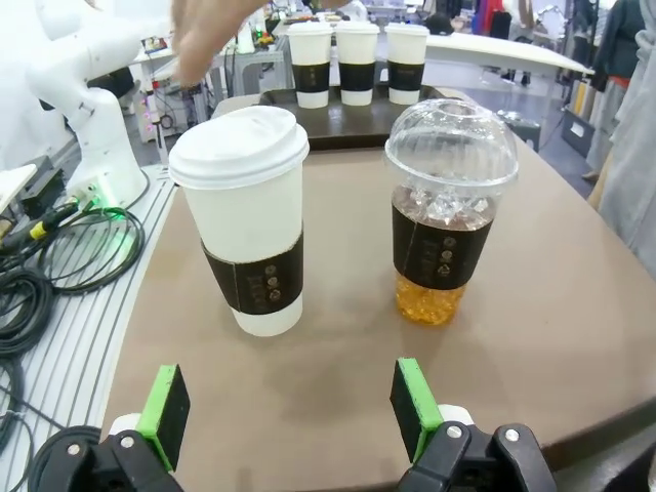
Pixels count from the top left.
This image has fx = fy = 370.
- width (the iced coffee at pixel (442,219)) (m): 0.074
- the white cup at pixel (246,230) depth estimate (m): 0.222
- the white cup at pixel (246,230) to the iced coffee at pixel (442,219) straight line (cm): 12.2
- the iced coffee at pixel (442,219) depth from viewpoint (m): 0.227
